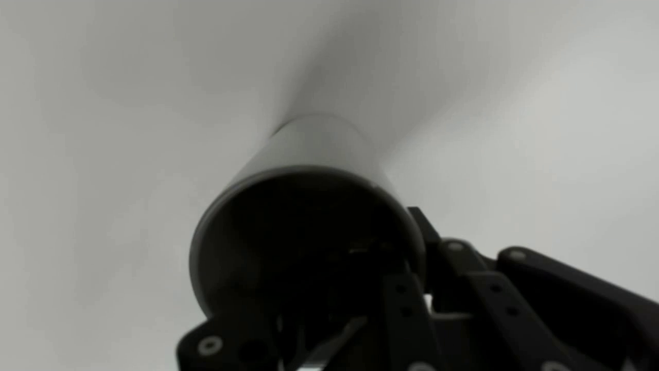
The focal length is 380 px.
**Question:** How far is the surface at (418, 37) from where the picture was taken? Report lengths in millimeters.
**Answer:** approx. 230 mm

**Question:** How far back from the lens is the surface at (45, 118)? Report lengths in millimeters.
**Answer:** approx. 240 mm

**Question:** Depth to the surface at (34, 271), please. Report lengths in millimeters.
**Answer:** approx. 274 mm

